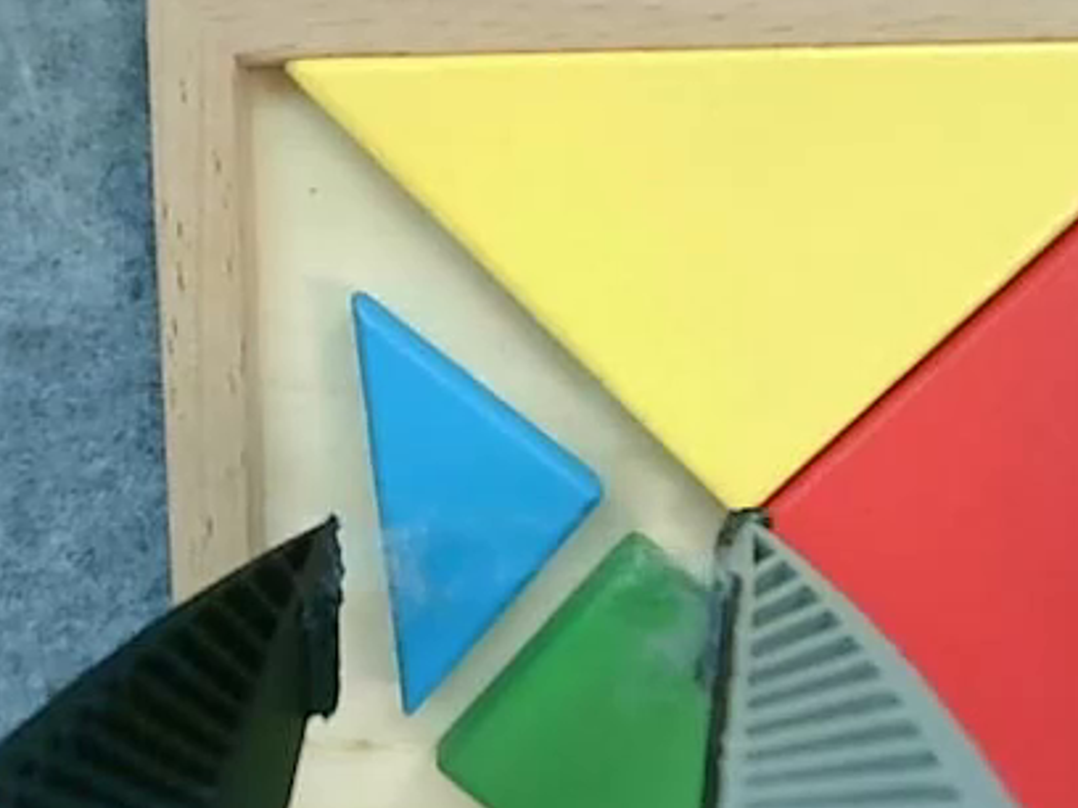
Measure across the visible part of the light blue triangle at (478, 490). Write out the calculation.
True size ≈ 2.4 cm
Edges: (377, 504), (595, 476)
Size in pixels = √((595 - 377)² + (504 - 476)²) = 220 px
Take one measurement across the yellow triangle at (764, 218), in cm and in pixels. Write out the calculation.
True size ≈ 4.6 cm
Edges: (760, 51), (771, 492)
Size in pixels = √((771 - 760)² + (492 - 51)²) = 441 px
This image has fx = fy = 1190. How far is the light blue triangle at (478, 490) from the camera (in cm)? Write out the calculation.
Distance = focal length · true size / size in pixels = 1190 · 2.4 / 220 = 13.0 cm
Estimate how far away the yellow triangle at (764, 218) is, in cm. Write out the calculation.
Distance = focal length · true size / size in pixels = 1190 · 4.6 / 441 = 12.4 cm
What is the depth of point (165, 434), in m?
0.144
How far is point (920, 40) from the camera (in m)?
0.120
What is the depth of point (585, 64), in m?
0.124
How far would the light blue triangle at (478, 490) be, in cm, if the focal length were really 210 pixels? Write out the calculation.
Distance = focal length · true size / size in pixels = 210 · 2.4 / 220 = 2.3 cm
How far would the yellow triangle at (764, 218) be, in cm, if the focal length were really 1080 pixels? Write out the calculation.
Distance = focal length · true size / size in pixels = 1080 · 4.6 / 441 = 11.3 cm
